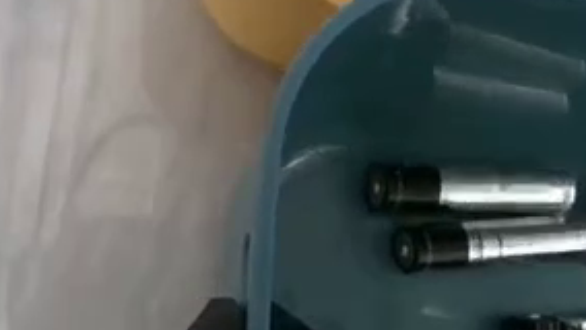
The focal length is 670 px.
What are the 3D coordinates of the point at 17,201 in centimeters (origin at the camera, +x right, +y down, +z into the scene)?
(-5.9, 0.8, 13.7)

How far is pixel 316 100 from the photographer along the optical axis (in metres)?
0.12

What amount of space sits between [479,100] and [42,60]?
9.0 centimetres

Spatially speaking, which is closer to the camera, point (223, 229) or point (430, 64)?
point (430, 64)

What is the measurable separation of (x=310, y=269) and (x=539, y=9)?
63 millimetres

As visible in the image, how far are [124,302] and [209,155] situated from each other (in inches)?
1.47

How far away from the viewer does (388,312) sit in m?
0.15

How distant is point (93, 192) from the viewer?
141mm

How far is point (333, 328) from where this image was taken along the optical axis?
142mm

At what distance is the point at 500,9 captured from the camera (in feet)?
0.36

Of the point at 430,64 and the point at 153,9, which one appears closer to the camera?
the point at 430,64

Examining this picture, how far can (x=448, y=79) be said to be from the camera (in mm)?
128

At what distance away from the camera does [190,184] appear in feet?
0.48

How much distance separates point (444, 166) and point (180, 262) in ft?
0.20

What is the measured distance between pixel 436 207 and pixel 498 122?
0.067ft

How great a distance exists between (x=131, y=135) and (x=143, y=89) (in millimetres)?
11

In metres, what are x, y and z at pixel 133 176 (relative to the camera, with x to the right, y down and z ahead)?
(-0.035, 0.002, 0.144)

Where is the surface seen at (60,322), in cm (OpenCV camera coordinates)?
(-4.9, 3.4, 13.5)

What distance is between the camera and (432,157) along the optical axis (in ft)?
0.49

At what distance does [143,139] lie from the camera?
14.6 centimetres
